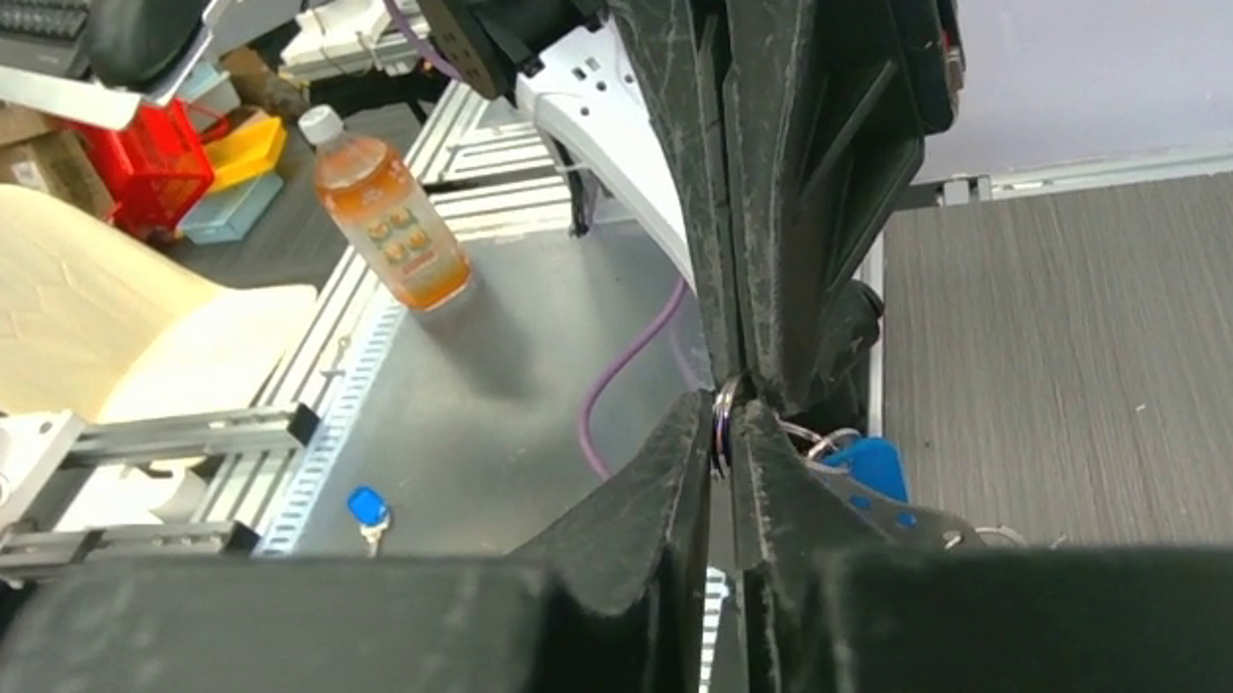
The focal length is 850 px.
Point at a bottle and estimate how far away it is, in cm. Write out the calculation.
Pixel: (383, 214)
Endpoints: (314, 108), (442, 301)
Span in pixels = sqrt((442 - 314)^2 + (301 - 108)^2) = 232 px
Real span ≈ 20.2 cm
Distance from the camera = focal length * real span / span in pixels = 850 * 20.2 / 232 = 74.0 cm
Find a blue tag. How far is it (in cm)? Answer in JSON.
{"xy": [368, 507], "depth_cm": 66.5}
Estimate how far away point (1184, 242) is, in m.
0.63
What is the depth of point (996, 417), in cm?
57.8
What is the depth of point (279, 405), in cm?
78.2
